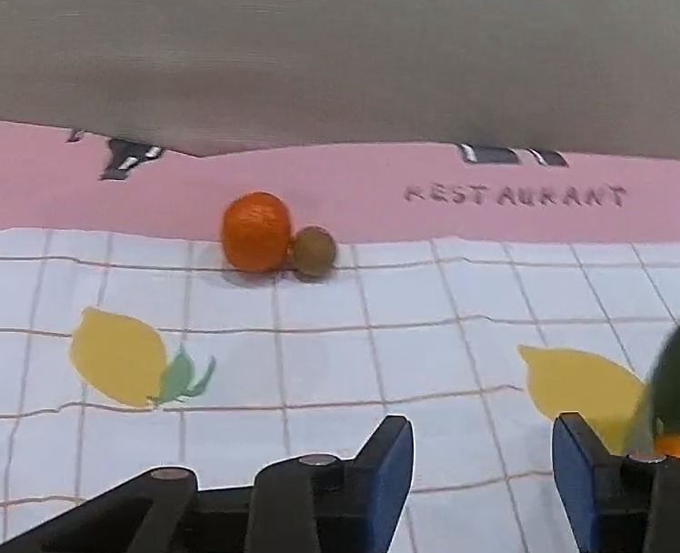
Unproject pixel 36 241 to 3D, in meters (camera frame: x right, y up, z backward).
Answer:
(-0.182, 0.020, -0.375)

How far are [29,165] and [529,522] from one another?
385mm

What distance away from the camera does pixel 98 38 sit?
0.455 m

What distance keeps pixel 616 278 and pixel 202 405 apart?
270 mm

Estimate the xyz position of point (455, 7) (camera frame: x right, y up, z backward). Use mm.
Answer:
(79, 199, -469)

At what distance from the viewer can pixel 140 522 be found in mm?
90

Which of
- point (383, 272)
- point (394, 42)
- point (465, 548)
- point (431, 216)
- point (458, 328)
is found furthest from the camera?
point (394, 42)

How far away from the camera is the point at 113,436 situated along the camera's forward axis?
302mm

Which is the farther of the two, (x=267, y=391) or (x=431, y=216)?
(x=431, y=216)

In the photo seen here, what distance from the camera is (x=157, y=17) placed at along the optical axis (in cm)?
45.3

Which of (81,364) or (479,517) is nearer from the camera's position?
(479,517)

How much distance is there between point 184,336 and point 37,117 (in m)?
0.251

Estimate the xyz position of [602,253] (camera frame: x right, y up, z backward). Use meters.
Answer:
(0.175, 0.016, -0.430)

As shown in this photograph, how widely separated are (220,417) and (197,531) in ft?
0.736

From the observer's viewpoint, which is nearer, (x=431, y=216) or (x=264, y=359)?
(x=264, y=359)

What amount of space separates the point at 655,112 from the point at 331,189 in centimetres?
29.0

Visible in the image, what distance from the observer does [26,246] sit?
372mm

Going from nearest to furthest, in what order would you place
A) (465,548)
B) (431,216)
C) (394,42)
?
(465,548)
(431,216)
(394,42)

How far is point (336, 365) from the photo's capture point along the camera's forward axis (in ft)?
1.130

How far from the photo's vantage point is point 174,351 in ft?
1.118

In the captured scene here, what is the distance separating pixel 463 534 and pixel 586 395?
0.109 m

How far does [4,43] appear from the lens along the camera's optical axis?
0.448m

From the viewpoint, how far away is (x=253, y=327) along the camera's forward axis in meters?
0.358
